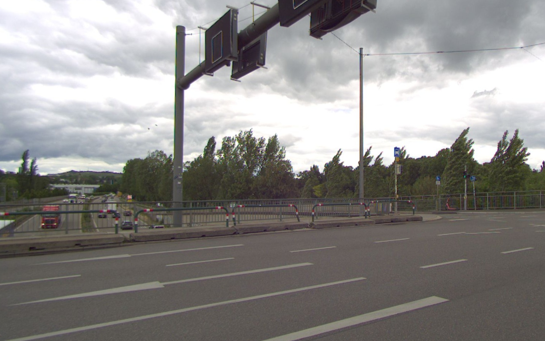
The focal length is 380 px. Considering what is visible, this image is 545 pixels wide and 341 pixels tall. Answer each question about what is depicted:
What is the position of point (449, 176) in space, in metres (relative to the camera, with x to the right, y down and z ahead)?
(16.02, 0.47, 32.73)

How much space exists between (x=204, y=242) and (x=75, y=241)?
344 cm

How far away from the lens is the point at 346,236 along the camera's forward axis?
11.4m

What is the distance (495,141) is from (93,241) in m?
30.0

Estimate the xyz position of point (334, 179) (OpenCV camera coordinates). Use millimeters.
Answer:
(7980, 1049, 47638)

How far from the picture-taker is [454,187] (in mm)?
32407

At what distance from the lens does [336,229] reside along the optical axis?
1343 cm

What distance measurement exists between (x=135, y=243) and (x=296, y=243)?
4.69m

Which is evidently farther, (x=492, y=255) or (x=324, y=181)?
(x=324, y=181)

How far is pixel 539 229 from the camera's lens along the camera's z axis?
40.3 ft

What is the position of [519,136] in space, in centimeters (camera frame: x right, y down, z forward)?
(1972, -262, 2848)

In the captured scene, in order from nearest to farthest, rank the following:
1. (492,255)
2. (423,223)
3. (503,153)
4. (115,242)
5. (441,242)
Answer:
1. (492,255)
2. (441,242)
3. (115,242)
4. (423,223)
5. (503,153)

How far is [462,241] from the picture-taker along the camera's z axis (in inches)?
383

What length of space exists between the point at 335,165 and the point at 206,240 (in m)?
37.7

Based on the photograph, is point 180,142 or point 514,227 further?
point 180,142

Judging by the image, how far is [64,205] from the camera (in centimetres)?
1334

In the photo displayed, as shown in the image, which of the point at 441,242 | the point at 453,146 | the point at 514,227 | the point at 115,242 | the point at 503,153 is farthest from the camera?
the point at 453,146

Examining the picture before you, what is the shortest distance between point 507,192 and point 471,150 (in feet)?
38.6

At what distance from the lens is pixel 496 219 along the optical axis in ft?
54.3

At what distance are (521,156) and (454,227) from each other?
20.0 metres

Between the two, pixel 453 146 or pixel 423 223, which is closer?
pixel 423 223

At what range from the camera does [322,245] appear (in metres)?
9.79

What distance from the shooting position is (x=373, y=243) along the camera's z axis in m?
9.89
